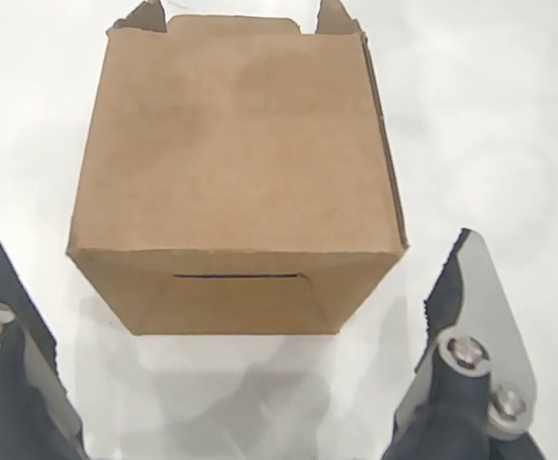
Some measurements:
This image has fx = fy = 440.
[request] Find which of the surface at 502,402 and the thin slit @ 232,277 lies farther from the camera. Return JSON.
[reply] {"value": "thin slit @ 232,277"}
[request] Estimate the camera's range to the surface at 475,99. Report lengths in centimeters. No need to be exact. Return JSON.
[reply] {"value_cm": 25}
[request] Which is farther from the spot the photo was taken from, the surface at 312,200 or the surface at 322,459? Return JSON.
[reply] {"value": "surface at 322,459"}
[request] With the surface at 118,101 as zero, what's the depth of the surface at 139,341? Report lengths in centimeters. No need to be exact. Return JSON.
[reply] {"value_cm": 5}
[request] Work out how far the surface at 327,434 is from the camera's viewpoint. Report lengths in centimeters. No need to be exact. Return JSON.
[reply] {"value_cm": 16}
